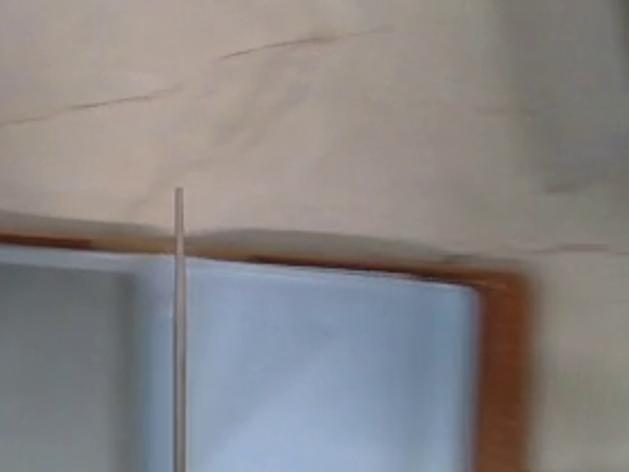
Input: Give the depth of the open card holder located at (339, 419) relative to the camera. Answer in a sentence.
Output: It's about 184 millimeters away.
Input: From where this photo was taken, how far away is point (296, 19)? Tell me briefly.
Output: Roughly 193 millimeters.
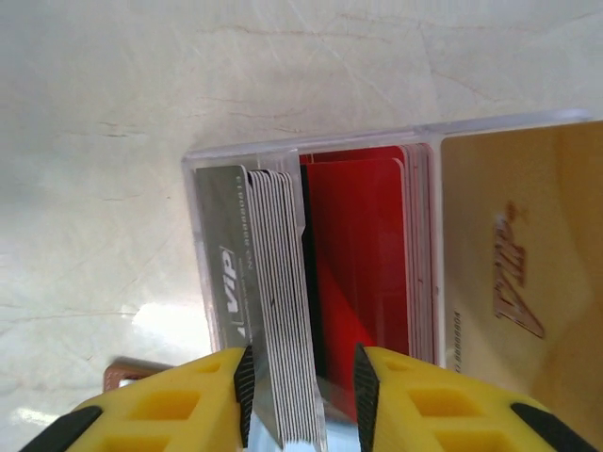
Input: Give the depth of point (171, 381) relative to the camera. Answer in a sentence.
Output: It's about 72 millimeters away.
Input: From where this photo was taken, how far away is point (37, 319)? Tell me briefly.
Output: Roughly 175 millimeters.
